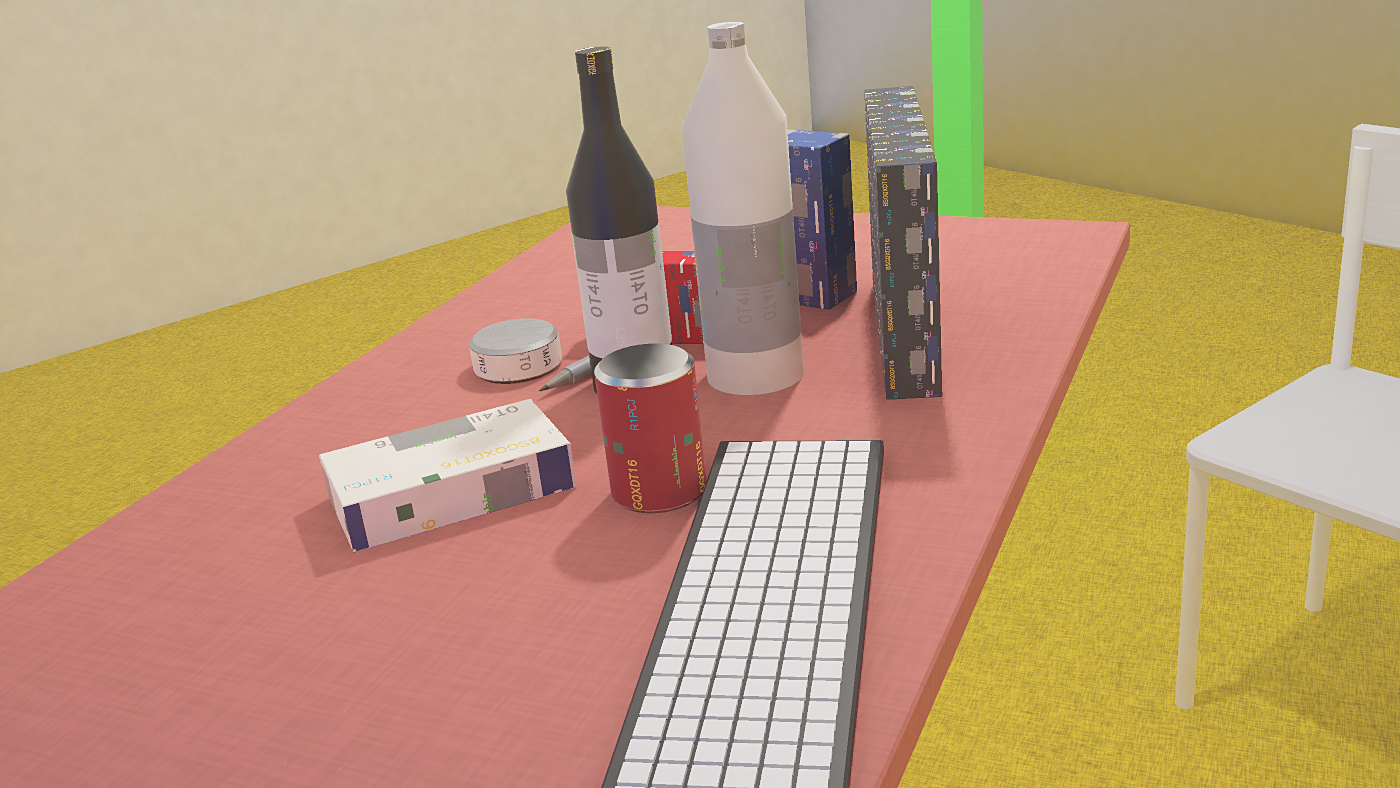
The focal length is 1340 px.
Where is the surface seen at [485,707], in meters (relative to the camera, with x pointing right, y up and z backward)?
(-0.129, -0.188, -0.808)

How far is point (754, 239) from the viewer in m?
1.122

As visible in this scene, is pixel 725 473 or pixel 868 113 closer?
pixel 725 473

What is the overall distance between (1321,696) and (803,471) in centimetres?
151.0

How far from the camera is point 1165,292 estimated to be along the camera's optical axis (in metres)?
3.746

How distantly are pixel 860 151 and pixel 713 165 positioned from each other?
444.7cm

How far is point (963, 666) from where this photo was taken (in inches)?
90.29

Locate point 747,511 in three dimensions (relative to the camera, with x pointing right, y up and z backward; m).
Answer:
(0.034, -0.084, -0.959)

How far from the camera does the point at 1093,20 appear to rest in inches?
176.41

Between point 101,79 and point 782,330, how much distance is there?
11.445 feet

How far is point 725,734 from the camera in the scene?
73.7 centimetres

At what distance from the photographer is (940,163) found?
277.4cm

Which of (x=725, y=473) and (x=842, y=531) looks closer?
(x=842, y=531)

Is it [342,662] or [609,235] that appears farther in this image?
[609,235]

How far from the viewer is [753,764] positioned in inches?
28.10

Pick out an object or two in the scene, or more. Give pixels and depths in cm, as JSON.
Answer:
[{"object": "bottle", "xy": [742, 223], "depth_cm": 111.6}]

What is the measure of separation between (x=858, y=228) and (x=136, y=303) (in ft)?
10.824

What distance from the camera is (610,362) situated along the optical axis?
992 mm
